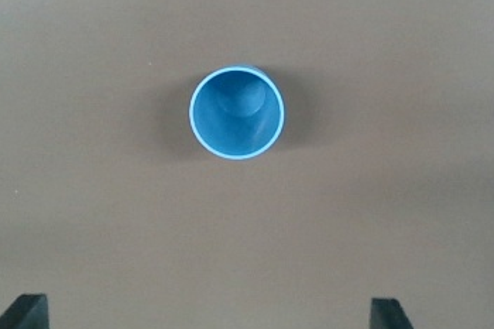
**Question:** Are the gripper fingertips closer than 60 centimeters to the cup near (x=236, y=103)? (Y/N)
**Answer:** Y

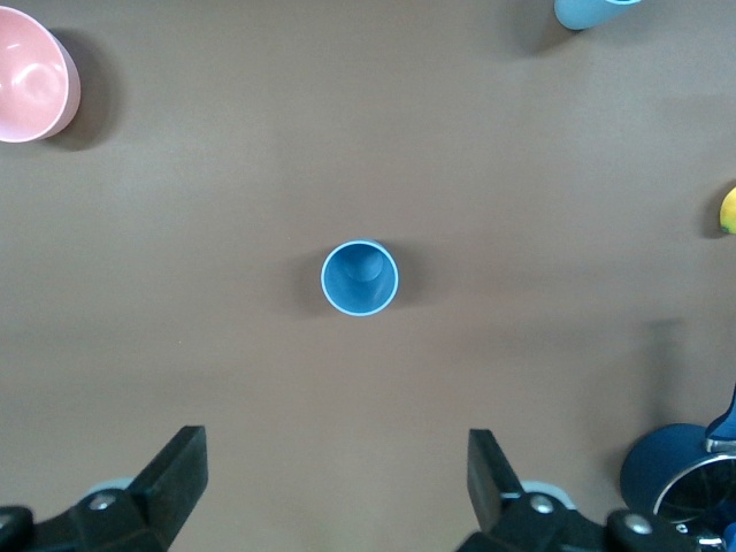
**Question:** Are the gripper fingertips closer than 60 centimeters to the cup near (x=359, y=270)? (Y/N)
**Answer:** Y

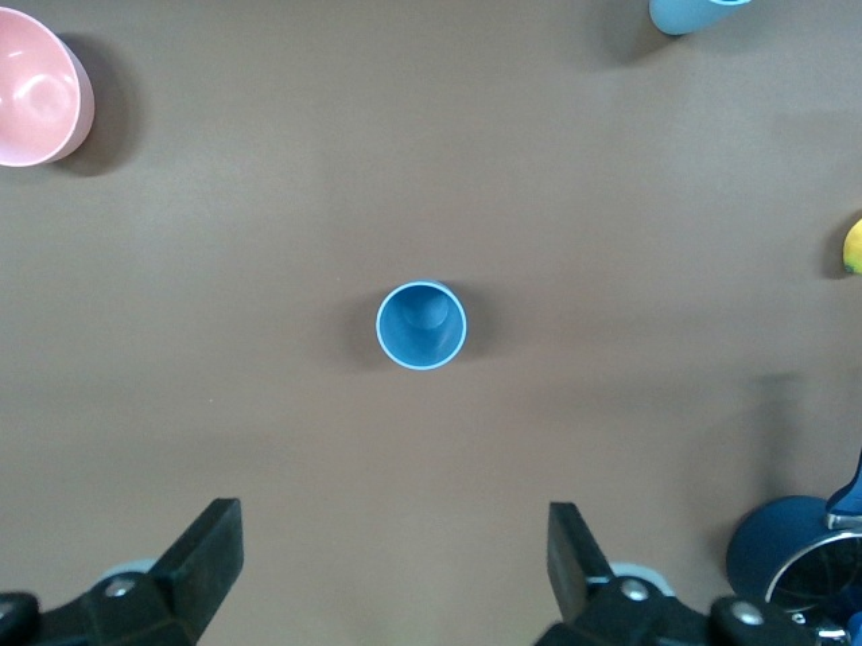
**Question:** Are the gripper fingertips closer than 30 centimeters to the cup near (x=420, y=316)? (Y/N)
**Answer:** N

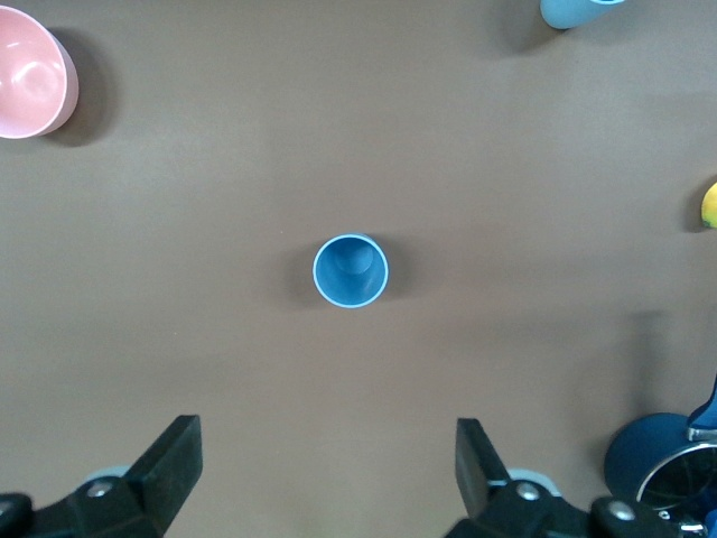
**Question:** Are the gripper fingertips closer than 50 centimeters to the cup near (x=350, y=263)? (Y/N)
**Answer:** Y

